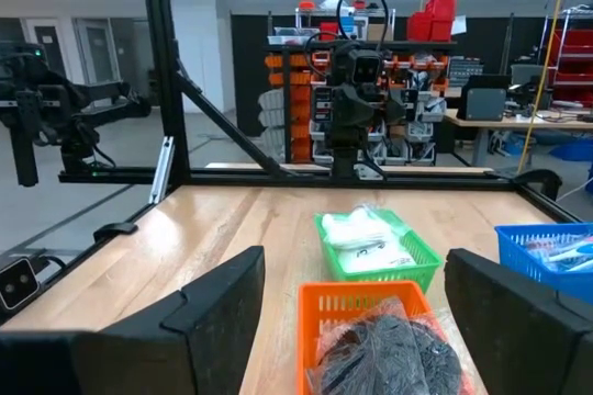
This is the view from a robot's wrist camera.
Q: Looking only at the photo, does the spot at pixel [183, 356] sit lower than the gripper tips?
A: yes
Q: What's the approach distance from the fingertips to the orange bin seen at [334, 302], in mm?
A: 190 millimeters
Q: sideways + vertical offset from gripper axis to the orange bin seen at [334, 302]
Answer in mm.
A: 5 millimeters to the right, 156 millimeters down
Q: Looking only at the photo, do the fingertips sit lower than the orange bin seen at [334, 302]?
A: no
